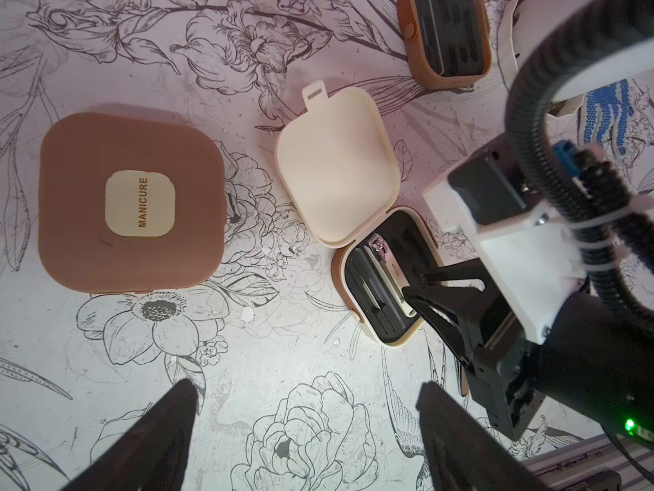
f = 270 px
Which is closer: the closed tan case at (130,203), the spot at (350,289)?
The closed tan case at (130,203).
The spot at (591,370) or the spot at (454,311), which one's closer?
The spot at (591,370).
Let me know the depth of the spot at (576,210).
11.3 cm.
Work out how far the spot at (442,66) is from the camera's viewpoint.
30.1 cm.
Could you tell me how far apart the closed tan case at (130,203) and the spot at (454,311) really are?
22.1 cm.
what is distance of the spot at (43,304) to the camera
17.5 cm.
